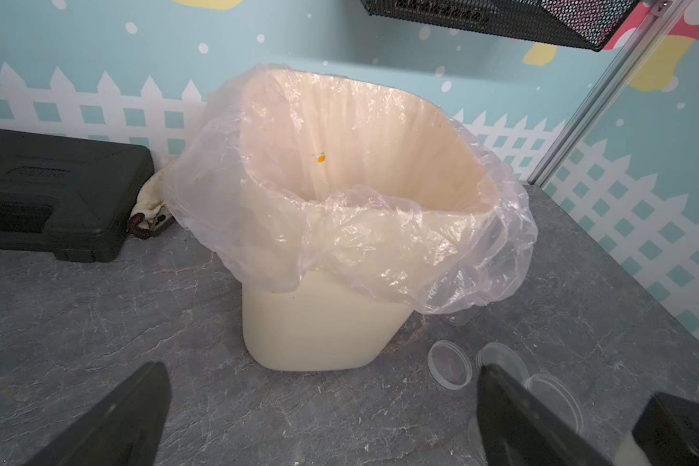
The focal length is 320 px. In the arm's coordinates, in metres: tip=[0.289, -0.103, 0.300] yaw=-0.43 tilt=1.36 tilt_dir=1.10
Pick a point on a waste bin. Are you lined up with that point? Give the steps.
Waste bin: pixel (318, 335)
Spot straight below the gripper: below the image
Error right in the image ≈ 0.030 m
Error up in the image ≈ 0.114 m
Image right, in the arm's axes = (cos(yaw), sin(yaw)) = (cos(-0.43), sin(-0.43)) = (0.909, -0.417)
Image up, in the arm's axes = (-sin(yaw), cos(yaw)) = (0.417, 0.909)
Move = error right × image right + error up × image up = 0.030 × (0.909, -0.417) + 0.114 × (0.417, 0.909) = (0.075, 0.091) m
Goal = tip + move = (0.289, -0.103) + (0.075, 0.091) = (0.364, -0.012) m
Length of the move = √(0.075² + 0.091²) = 0.118 m
Lined up (within 0.02 m)? 0.118 ≥ 0.02, so no
